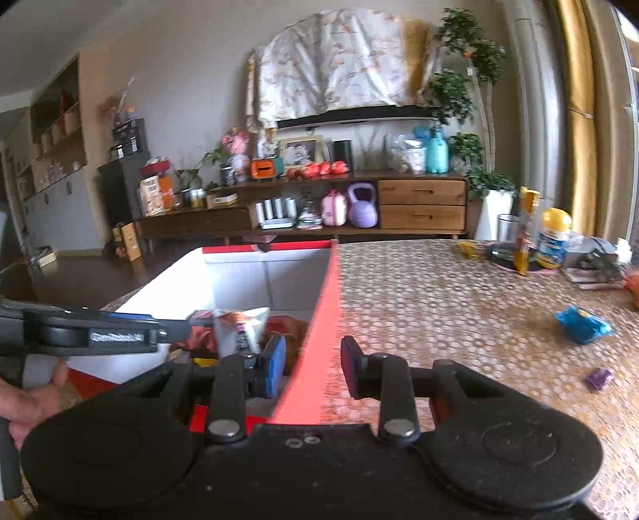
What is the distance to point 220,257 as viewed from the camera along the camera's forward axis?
0.415m

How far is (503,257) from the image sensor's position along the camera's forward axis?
49.2cm

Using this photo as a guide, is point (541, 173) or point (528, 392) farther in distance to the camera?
point (541, 173)

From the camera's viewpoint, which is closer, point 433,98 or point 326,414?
point 326,414

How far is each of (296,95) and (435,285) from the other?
171.6cm

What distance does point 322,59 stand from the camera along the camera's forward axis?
148.4cm

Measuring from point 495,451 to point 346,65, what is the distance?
1891mm

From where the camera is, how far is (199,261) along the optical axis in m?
0.418

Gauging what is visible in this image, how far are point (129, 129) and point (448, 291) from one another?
2.735 meters

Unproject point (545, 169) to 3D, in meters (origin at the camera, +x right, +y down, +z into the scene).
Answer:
(1.215, -0.545, 1.161)

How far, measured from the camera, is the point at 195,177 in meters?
2.181

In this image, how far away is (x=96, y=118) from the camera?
203.1 centimetres

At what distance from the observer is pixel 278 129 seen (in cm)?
183.9

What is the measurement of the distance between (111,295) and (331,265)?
198.6 centimetres

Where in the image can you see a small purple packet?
[599, 378]

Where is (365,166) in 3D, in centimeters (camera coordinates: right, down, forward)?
(32.8, -69.0, 185.4)

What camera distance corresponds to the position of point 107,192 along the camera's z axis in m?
2.136

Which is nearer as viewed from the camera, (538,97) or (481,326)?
(481,326)
